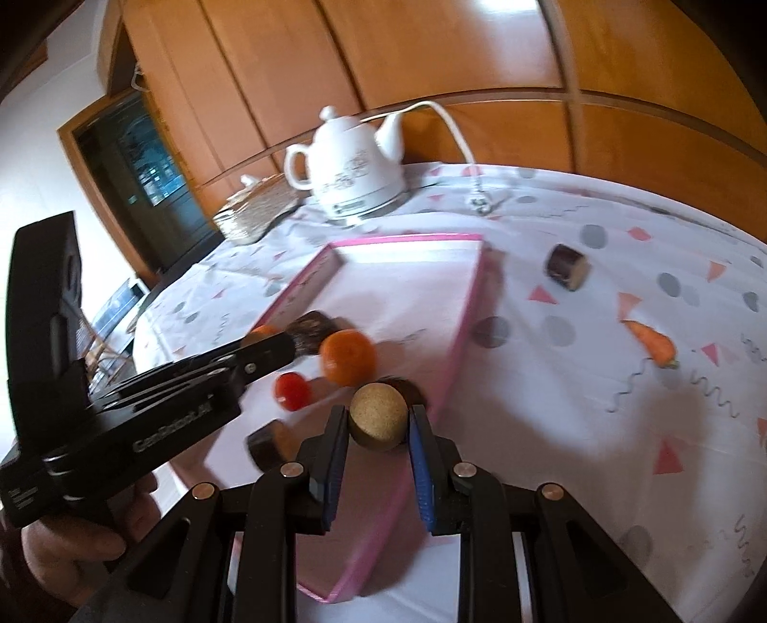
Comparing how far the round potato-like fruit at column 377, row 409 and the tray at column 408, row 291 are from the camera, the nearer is the round potato-like fruit.
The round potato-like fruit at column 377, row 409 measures 2.2 cm across.
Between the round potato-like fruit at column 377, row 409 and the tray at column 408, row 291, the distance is 18.0 cm.
